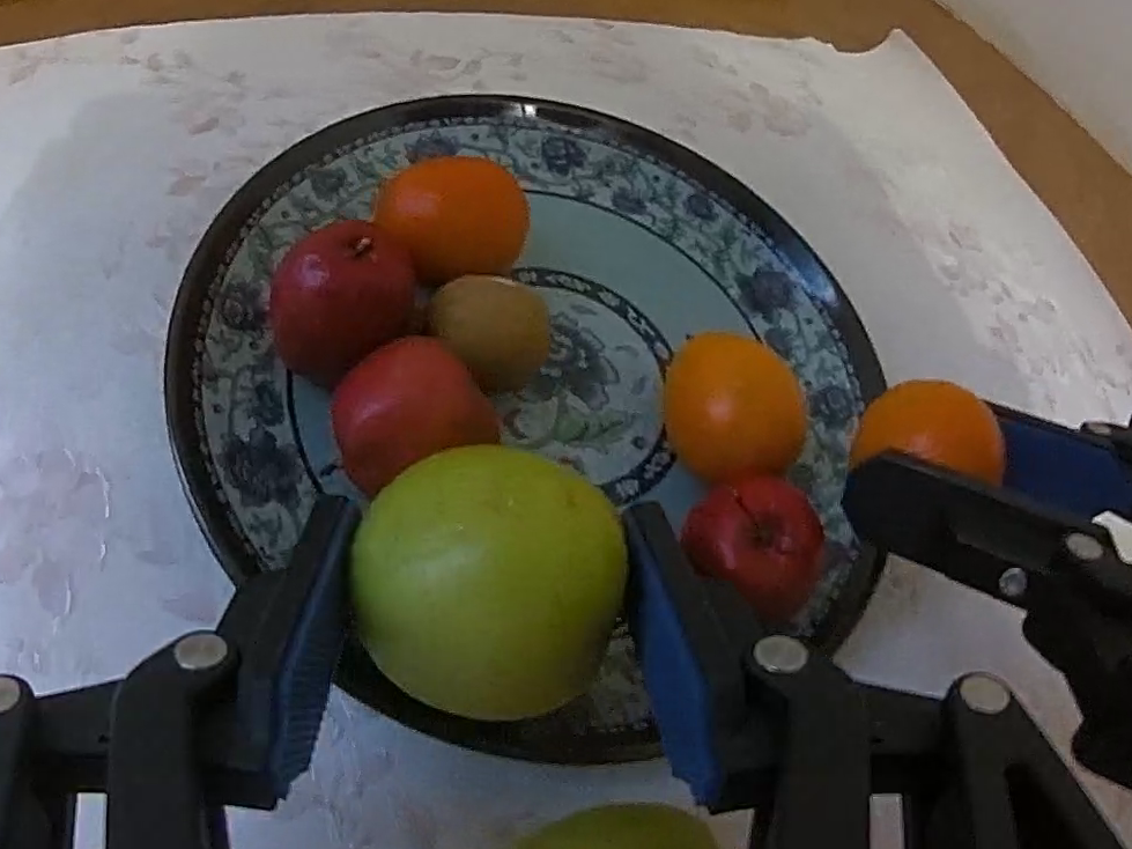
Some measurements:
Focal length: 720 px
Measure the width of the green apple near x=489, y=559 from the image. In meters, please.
about 0.040 m
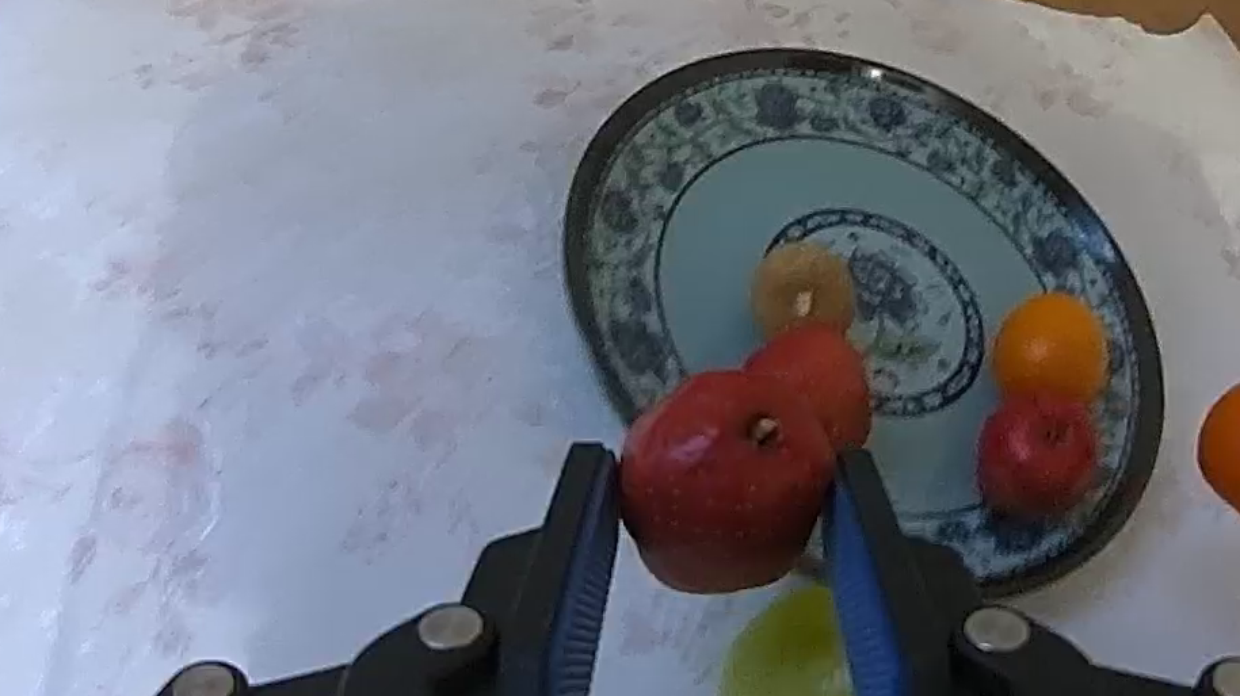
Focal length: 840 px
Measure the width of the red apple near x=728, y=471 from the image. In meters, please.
about 0.029 m
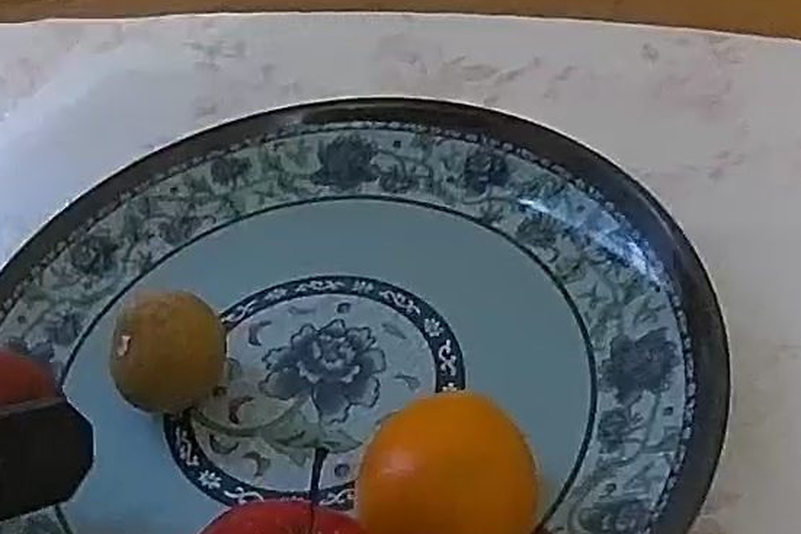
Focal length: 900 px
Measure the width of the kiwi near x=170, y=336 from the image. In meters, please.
about 0.025 m
